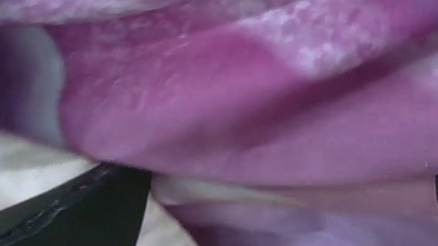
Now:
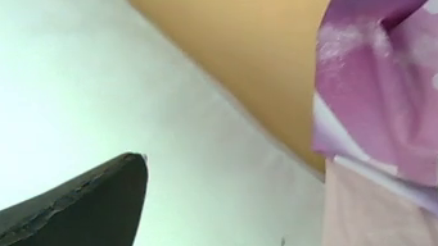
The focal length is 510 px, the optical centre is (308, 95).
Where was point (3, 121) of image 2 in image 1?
out of view
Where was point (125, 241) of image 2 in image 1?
on the gripper
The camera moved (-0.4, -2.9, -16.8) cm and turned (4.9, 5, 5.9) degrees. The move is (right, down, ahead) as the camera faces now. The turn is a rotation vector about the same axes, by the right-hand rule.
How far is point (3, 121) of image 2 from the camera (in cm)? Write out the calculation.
Same point in image 1: out of view, so can't triangulate
Depth ≈ 34.4 cm
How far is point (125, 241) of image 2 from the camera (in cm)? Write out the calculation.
Same point in image 1: it moves with the camera, so can't triangulate
Depth ≈ 13.1 cm
